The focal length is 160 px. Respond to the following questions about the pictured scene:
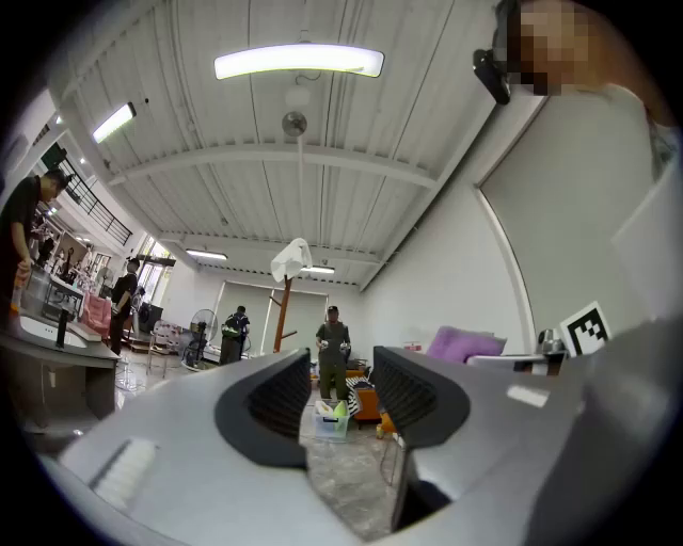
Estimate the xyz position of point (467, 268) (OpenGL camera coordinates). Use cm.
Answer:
(116.1, 2.9, -129.5)

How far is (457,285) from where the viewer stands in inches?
55.08

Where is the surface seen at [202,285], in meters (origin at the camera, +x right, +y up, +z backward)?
(-4.367, -0.432, -4.000)

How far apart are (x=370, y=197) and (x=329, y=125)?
1007 mm

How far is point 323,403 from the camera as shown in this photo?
177.9 cm

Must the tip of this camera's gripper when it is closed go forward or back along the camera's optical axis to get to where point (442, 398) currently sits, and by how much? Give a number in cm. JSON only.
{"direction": "back", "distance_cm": 6.7}

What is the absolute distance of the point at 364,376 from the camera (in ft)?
9.966

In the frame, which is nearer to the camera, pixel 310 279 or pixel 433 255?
pixel 433 255

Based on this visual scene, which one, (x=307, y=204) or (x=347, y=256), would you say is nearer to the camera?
(x=307, y=204)

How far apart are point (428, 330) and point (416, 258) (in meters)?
1.036

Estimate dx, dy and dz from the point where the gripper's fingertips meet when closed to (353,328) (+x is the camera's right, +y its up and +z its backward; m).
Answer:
(0.258, -1.564, -4.228)

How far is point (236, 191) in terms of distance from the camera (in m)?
1.881

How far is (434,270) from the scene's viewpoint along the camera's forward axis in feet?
5.853

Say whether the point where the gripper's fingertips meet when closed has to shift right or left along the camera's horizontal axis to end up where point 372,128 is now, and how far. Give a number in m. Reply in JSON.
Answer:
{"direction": "right", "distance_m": 0.261}

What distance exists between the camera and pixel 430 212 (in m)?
2.012

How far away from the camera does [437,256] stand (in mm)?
1782

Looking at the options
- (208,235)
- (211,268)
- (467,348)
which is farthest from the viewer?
(211,268)

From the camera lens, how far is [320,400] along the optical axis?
5.989ft

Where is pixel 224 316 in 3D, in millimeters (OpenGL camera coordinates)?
(-3401, -1283, -3879)

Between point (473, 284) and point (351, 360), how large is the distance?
3408mm

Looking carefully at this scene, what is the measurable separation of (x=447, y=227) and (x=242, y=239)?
3492mm

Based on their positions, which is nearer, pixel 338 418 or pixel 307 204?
pixel 338 418

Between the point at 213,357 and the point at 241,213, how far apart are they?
398.1 cm

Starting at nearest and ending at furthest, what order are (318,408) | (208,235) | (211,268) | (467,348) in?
(467,348) → (318,408) → (208,235) → (211,268)

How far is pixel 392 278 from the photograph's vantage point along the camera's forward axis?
9.735 ft

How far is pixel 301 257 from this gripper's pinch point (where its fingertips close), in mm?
839

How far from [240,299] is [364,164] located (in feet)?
15.204
